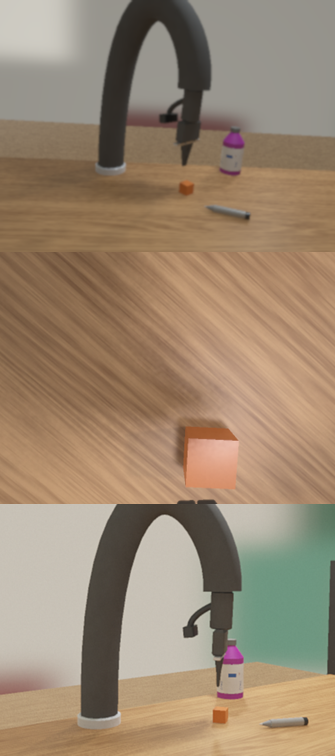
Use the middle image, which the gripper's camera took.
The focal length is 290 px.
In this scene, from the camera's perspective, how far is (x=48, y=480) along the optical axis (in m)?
0.184

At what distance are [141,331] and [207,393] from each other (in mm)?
56

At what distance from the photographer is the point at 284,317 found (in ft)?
0.578

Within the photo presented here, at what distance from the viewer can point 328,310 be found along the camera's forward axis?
176mm

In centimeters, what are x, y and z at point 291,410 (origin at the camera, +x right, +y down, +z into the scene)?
(7.8, 2.0, 18.0)

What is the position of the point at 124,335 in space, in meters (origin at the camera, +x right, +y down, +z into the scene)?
(-0.027, -0.026, 0.177)

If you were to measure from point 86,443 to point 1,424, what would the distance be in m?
0.055

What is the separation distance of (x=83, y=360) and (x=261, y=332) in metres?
0.112

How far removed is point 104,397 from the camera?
18.0cm

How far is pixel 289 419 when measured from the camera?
0.181 meters

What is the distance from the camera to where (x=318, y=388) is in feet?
0.587

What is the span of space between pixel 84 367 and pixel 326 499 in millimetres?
178

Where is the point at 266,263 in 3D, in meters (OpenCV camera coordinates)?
(0.060, -0.068, 0.174)

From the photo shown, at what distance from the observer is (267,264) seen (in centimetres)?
17.4

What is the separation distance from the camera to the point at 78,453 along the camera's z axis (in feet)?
0.599

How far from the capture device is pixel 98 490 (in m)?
0.184
